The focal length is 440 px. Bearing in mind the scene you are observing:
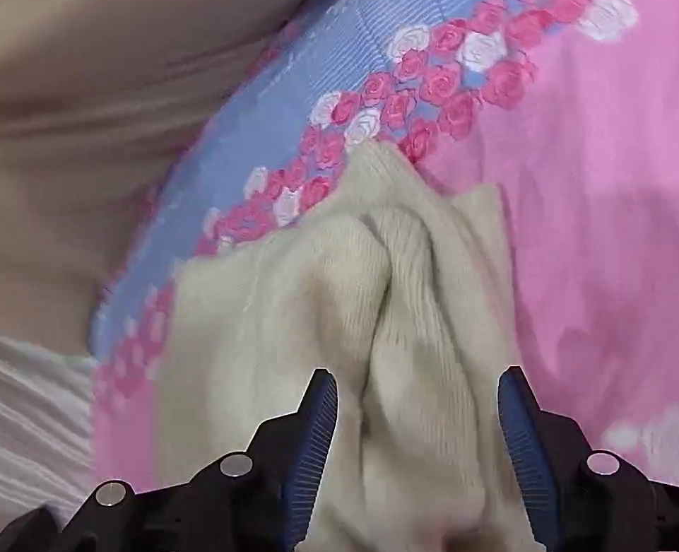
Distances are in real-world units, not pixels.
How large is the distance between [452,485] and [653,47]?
22.6 cm

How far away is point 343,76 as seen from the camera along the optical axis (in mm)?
354

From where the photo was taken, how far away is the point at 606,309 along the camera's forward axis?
0.527ft

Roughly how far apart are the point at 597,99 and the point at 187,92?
22.14 inches

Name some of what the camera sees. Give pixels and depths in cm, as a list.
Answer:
- crumpled cream garment (384, 307): 19.0 cm

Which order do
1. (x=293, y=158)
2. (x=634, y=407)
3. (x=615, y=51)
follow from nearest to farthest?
(x=634, y=407) → (x=615, y=51) → (x=293, y=158)

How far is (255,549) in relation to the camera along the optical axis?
0.224 feet

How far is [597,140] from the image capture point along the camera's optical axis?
0.178m

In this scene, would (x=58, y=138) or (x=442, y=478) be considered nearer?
(x=442, y=478)

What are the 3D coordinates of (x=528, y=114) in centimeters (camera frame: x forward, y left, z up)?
(20.7, -9.9, 8.8)

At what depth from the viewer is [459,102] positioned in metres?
0.245

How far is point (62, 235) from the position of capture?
737 millimetres

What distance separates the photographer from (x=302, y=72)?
0.409 m

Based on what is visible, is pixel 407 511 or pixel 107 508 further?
pixel 407 511

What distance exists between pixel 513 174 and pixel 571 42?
8.5cm

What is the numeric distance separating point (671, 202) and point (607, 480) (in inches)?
5.68

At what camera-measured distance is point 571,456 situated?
0.243 feet

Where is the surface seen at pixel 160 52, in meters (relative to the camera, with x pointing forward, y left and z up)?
(0.468, 0.237, 0.275)
